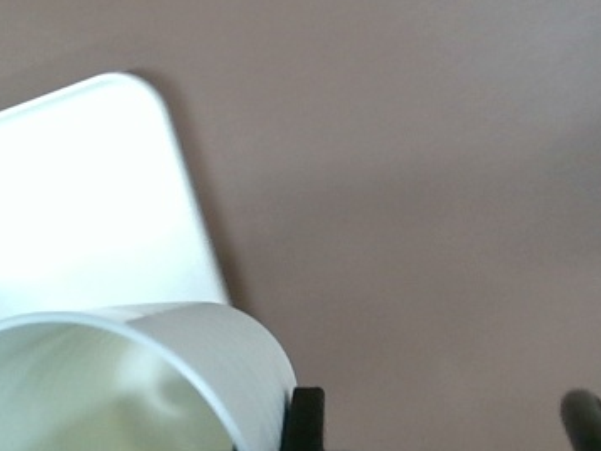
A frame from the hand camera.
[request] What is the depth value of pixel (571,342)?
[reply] around 36.1 centimetres
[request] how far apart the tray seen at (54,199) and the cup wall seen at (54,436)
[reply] around 25.9 centimetres
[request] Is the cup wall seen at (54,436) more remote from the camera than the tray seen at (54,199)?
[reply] no
